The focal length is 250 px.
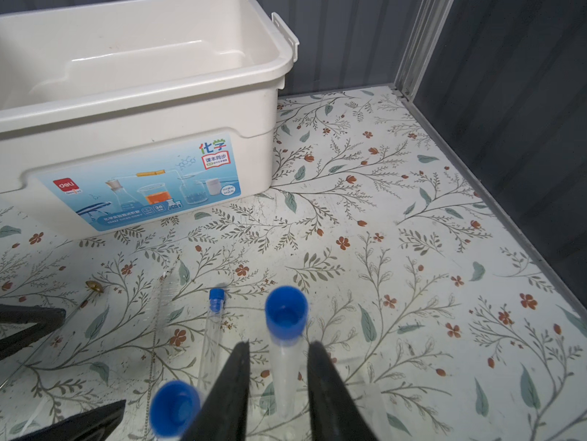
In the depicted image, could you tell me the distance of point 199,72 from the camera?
1.212 feet

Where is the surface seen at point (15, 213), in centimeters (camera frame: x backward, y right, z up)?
(-32.3, -39.3, 0.9)

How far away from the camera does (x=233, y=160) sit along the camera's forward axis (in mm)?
277

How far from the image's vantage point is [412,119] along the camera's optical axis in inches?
17.99

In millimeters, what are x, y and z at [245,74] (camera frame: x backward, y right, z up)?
(-196, -40, 111)

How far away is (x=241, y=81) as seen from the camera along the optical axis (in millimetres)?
198

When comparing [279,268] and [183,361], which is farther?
[279,268]

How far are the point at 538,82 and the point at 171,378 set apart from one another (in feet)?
1.762

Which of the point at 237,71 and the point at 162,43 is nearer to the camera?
the point at 237,71

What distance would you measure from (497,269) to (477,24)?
360 millimetres

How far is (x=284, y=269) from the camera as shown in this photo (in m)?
0.291

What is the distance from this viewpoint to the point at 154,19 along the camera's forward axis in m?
0.314

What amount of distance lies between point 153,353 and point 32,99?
346 millimetres

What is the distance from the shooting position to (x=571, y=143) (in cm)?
31.3

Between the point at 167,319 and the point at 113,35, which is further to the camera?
the point at 113,35

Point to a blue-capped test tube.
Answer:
[285, 344]

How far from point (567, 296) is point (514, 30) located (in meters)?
0.335

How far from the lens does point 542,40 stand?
0.323m
